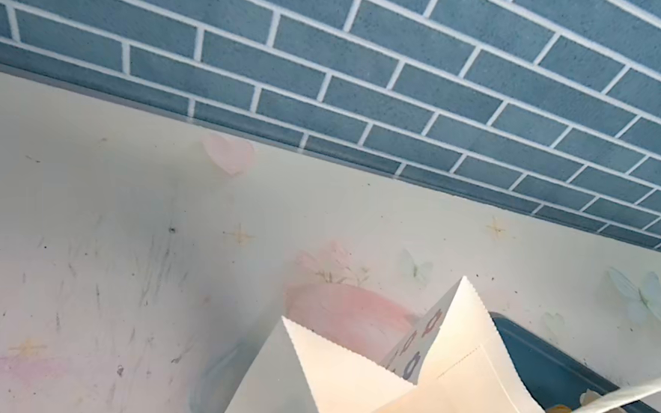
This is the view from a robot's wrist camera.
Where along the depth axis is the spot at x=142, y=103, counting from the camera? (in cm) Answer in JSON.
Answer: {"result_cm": 56.8}
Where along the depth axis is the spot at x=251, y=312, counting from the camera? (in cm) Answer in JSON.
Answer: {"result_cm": 46.4}
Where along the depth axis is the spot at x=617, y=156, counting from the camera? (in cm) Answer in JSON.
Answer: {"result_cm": 62.3}
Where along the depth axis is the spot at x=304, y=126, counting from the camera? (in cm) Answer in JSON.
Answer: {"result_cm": 59.4}
